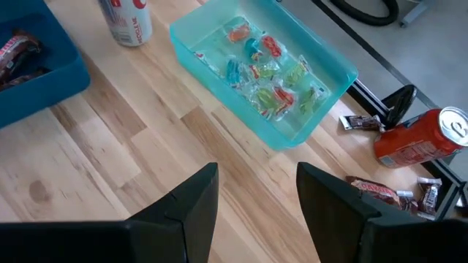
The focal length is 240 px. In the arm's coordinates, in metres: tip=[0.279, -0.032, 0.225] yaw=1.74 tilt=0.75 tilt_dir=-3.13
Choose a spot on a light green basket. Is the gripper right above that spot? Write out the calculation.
Light green basket: at (264, 69)
Where the gripper would land: (220, 207)
Offset right in the picture ≈ 0.067 m
Offset up in the picture ≈ 0.229 m
Picture right, in the arm's axes = (cos(yaw), sin(yaw)) = (cos(1.74), sin(1.74)) = (-0.168, 0.986)
Picture up, in the arm's axes = (-sin(yaw), cos(yaw)) = (-0.986, -0.168)
Move = offset right * picture right + offset up * picture up = 0.067 * (-0.168, 0.986) + 0.229 * (-0.986, -0.168) = (-0.237, 0.028) m
Target = tip + move = (0.279, -0.032) + (-0.237, 0.028) = (0.042, -0.004) m
Length of the move = sqrt((-0.237)^2 + 0.028^2) = 0.239 m
Lined up (within 0.02 m)? 0.239 >= 0.02, so no
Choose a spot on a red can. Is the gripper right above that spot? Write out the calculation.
Red can: at (420, 139)
Where the gripper would land: (220, 207)
Offset right in the picture ≈ 0.266 m
Offset up in the picture ≈ 0.089 m
Picture right, in the arm's axes = (cos(yaw), sin(yaw)) = (cos(1.74), sin(1.74)) = (-0.168, 0.986)
Picture up, in the arm's axes = (-sin(yaw), cos(yaw)) = (-0.986, -0.168)
Move = offset right * picture right + offset up * picture up = 0.266 * (-0.168, 0.986) + 0.089 * (-0.986, -0.168) = (-0.132, 0.247) m
Target = tip + move = (0.279, -0.032) + (-0.132, 0.247) = (0.147, 0.215) m
Length of the move = sqrt((-0.132)^2 + 0.247^2) = 0.280 m
Lined up (within 0.02 m)? 0.280 >= 0.02, so no
